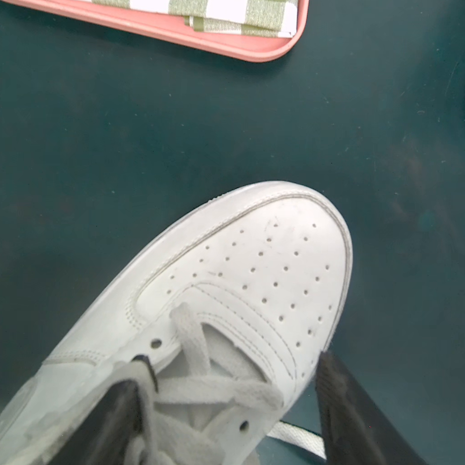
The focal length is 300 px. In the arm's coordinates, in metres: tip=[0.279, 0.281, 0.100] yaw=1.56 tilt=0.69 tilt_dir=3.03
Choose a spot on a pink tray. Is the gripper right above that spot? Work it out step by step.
Pink tray: pixel (143, 35)
Where the gripper would land: (220, 356)
Gap right in the image ≈ -0.051 m
Gap up in the image ≈ 0.179 m
Image right, in the arm's axes = (cos(yaw), sin(yaw)) = (cos(1.56), sin(1.56)) = (0.011, 1.000)
Image up, in the arm's axes = (-sin(yaw), cos(yaw)) = (-1.000, 0.011)
Move = gap right × image right + gap up × image up = -0.051 × (0.011, 1.000) + 0.179 × (-1.000, 0.011) = (-0.180, -0.049) m
New position = tip + move = (0.279, 0.281) + (-0.180, -0.049) = (0.099, 0.232) m
Distance to move = √((-0.180)² + (-0.049)²) = 0.187 m
Lined up (within 0.02 m)? 0.187 ≥ 0.02, so no
